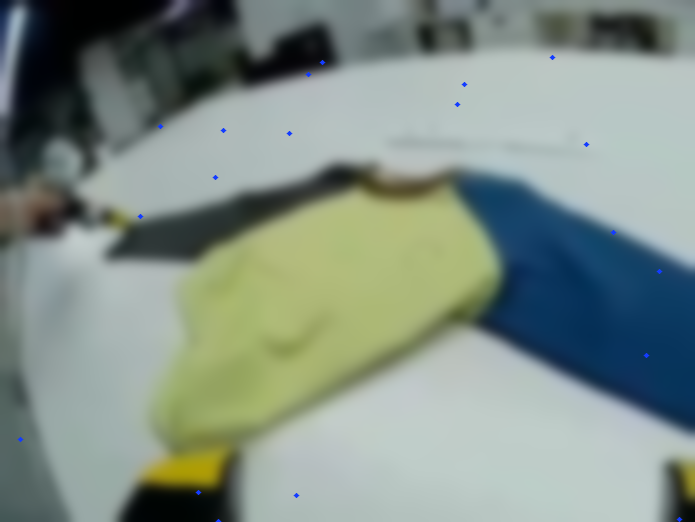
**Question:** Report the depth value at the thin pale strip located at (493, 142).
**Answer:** The thin pale strip located at (493, 142) appears at a camera distance of 46.8 cm.

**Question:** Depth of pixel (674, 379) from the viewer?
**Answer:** The distance from the camera to pixel (674, 379) is 16.3 cm.

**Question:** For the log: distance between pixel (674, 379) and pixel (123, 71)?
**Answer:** Measured point to point, pixel (674, 379) and pixel (123, 71) are 686.9 cm apart.

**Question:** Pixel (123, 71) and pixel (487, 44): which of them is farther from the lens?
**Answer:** Out of pixel (123, 71) and pixel (487, 44), the one further from the camera is pixel (123, 71).

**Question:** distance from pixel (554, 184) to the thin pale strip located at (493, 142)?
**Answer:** The distance of pixel (554, 184) from the thin pale strip located at (493, 142) is about 13.4 cm.

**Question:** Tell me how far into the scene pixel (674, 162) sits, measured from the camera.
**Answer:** The camera is separated from pixel (674, 162) by 32.4 cm.

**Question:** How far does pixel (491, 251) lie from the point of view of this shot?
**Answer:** Along the camera's viewing axis, pixel (491, 251) is 29.1 cm out.

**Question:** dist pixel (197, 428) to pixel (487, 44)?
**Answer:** The distance from pixel (197, 428) to pixel (487, 44) is 240.2 cm.

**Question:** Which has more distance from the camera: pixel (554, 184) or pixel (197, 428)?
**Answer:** Comparing pixel (197, 428) with pixel (554, 184), the object at greater depth is pixel (554, 184).

